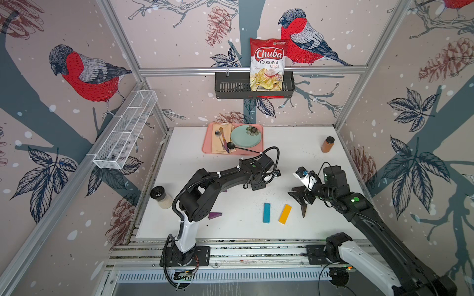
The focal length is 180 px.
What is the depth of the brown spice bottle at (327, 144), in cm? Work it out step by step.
Opposite edges: (323, 152), (331, 136)
Actual size ≈ 11.0 cm
Size in pixels = √((331 - 323)² + (152 - 136)²) = 18 px
Distance = focal length × actual size / size in pixels = 180 × 11.0 / 18 = 110.0 cm
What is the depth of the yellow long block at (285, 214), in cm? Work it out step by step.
Opposite edges: (281, 223), (289, 204)
Actual size ≈ 9.6 cm
Size in pixels = √((289 - 281)² + (223 - 204)²) = 21 px
Distance = focal length × actual size / size in pixels = 180 × 9.6 / 21 = 82.3 cm
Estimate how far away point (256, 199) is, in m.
0.910
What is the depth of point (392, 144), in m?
0.821
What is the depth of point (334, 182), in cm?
58.4
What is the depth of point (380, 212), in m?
0.907
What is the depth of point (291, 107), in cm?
116.5
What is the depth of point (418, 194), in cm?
70.8
